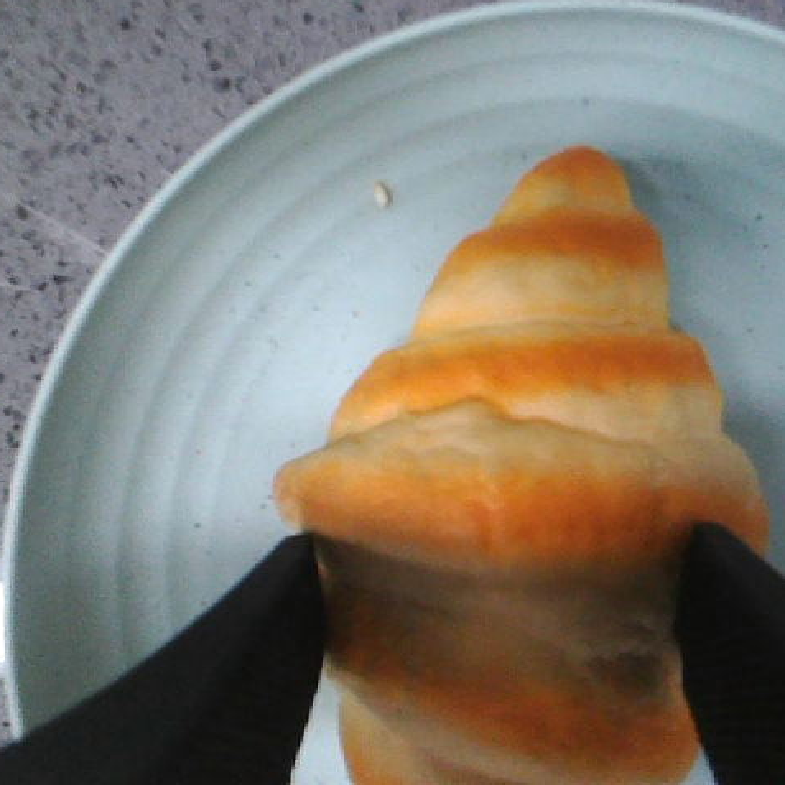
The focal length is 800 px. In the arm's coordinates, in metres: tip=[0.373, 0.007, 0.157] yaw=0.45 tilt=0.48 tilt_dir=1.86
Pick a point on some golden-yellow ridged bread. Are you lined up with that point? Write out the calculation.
Golden-yellow ridged bread: pixel (517, 471)
Going straight down, the gripper lands at: (516, 591)
Gap right in the image ≈ 0.001 m
Gap up in the image ≈ 0.017 m
Image right, in the arm's axes = (cos(yaw), sin(yaw)) = (cos(0.45), sin(0.45)) = (0.900, 0.435)
Image up, in the arm's axes = (-sin(yaw), cos(yaw)) = (-0.435, 0.900)
Move = gap right × image right + gap up × image up = 0.001 × (0.900, 0.435) + 0.017 × (-0.435, 0.900) = (-0.006, 0.016) m
New position = tip + move = (0.373, 0.007) + (-0.006, 0.016) = (0.367, 0.023) m
Distance to move = √((-0.006)² + 0.016²) = 0.017 m
Lined up (within 0.02 m)? 0.017 < 0.02, so yes
